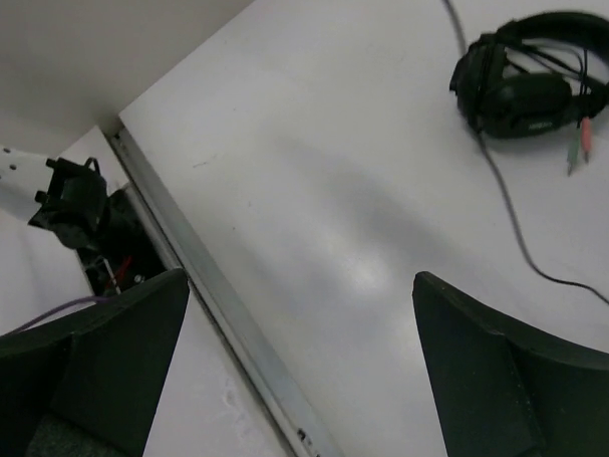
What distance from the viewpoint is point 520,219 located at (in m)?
0.399

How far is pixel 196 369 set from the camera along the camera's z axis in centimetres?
44.8

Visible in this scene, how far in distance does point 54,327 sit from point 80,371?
13 millimetres

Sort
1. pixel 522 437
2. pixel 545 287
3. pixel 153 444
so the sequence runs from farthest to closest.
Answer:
pixel 153 444
pixel 545 287
pixel 522 437

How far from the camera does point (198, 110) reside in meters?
0.669

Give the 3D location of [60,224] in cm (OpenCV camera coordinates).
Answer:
(-27.7, -0.5, 45.1)

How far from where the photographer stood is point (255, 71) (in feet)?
2.174

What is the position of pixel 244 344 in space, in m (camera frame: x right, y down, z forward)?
(-0.068, 0.131, 0.448)

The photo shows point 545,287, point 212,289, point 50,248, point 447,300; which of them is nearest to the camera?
point 447,300

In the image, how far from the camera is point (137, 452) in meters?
0.111

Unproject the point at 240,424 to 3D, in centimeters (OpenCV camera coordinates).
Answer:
(-6.6, 20.0, 40.2)

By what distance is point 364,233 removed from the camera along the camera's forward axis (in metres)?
0.456

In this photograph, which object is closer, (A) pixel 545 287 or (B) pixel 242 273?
(A) pixel 545 287

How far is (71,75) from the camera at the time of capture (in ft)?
2.195

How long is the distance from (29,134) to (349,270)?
24.45 inches

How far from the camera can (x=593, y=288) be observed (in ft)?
1.141

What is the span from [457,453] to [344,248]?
355mm

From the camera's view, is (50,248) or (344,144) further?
(50,248)

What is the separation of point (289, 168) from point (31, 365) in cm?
48.4

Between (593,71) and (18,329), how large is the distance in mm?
825

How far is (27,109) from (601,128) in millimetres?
828

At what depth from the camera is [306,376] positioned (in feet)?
1.334

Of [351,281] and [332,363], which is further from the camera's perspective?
[351,281]
